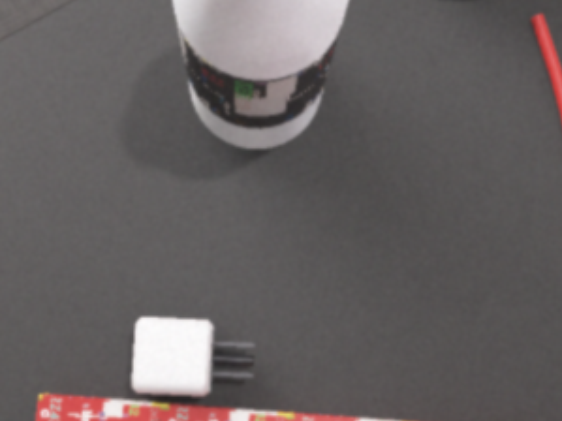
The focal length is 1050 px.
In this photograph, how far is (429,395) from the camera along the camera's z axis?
46.4 cm

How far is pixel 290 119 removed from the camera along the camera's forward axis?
43.6 cm

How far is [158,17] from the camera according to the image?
486 mm

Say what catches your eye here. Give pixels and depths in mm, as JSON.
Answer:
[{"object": "plug", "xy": [179, 356], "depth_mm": 431}]

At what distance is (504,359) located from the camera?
46.8cm
